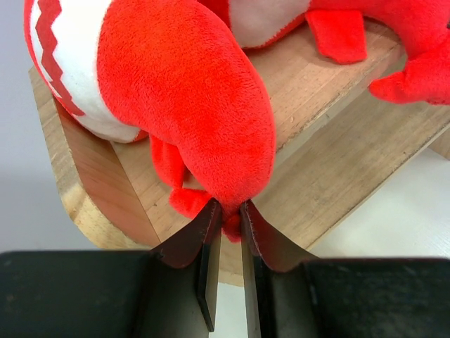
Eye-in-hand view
Q1. Gripper needs to go left or right to reach the red fin at <338, 29>? Answer in JSON.
A1. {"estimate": "right"}

Q2. From the tips of the fingers, how far forward along the approach axis is the red fin at <338, 29>? (in m) A rough figure will do. Answer in JSON.
A2. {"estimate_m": 0.08}

